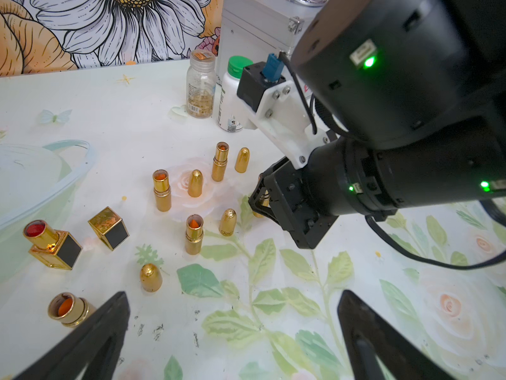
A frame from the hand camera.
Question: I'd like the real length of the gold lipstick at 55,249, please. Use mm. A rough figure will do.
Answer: Around 57 millimeters

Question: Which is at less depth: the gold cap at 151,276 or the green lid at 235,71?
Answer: The gold cap

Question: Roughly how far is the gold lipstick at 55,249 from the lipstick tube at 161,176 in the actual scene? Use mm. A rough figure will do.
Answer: Around 111 millimeters

